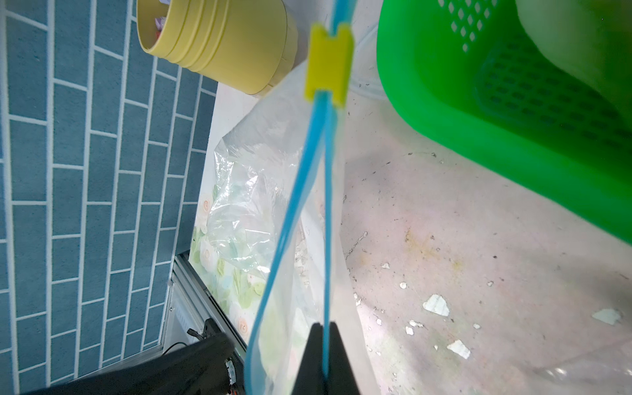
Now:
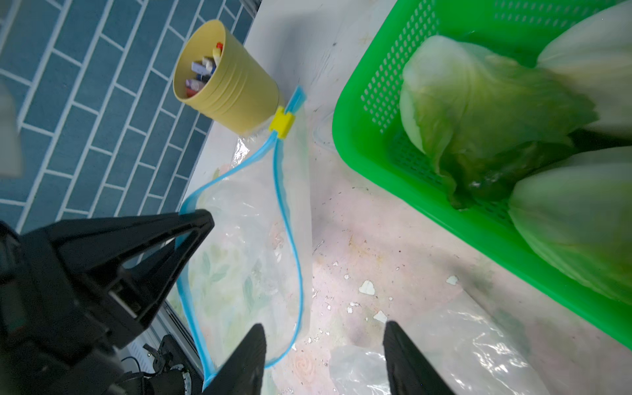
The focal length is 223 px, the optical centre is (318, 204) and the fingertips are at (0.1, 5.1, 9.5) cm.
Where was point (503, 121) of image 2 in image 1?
out of view
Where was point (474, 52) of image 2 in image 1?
out of view
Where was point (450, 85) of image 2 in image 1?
out of view
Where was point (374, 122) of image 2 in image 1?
[455, 31]
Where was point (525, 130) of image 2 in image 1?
out of view
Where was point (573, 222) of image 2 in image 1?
out of view
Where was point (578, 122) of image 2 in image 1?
out of view
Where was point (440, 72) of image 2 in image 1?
out of view
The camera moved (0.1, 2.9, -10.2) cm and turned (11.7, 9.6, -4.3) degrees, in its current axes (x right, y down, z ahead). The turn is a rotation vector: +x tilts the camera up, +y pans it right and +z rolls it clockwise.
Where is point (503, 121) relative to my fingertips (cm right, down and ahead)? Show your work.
Same point in image 1: out of view, so can't triangulate
Estimated depth ≈ 17.1 cm
Right of the camera ≈ 14.2 cm
Down from the camera ≈ -6.0 cm
From the fingertips = (right, down, depth) - fingertips = (14.2, -6.0, 17.1) - (0.1, 5.1, 9.5) = (14.1, -11.1, 7.6) cm
Is that point where the fingertips would close? no
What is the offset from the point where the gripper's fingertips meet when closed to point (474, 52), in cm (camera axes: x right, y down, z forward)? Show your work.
Same point in image 1: out of view, so can't triangulate
Estimated depth ≈ 20.1 cm
Right of the camera ≈ 14.0 cm
Down from the camera ≈ -12.9 cm
From the fingertips = (right, down, depth) - fingertips = (14.0, -12.9, 20.1) - (0.1, 5.1, 9.5) = (13.9, -18.0, 10.6) cm
Is that point where the fingertips would close? no
